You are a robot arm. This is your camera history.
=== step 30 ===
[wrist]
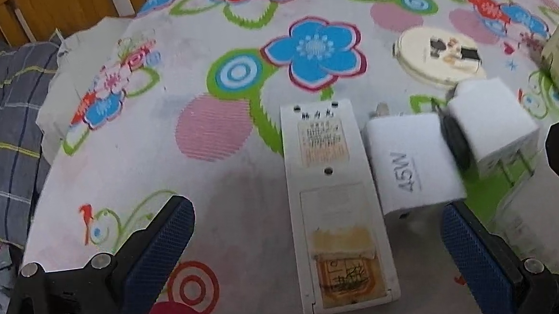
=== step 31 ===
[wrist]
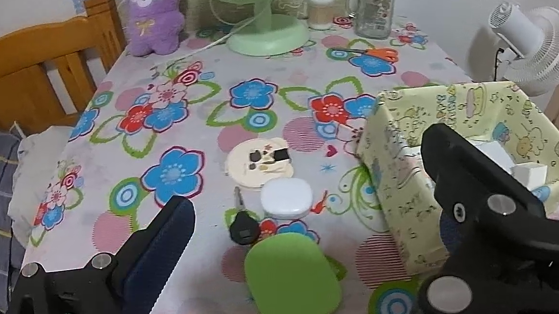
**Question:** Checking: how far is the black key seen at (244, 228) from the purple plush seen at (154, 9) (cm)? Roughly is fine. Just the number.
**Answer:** 47

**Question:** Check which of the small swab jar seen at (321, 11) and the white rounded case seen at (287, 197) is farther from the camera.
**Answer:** small swab jar

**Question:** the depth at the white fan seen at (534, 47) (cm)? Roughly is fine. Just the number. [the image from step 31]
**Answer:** 64

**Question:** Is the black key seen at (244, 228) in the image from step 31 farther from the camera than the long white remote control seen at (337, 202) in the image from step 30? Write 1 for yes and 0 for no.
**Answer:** 1

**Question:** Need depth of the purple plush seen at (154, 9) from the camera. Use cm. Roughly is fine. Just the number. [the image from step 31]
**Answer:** 51

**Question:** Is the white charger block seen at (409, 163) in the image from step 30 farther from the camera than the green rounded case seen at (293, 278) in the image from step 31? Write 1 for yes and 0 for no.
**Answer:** 0

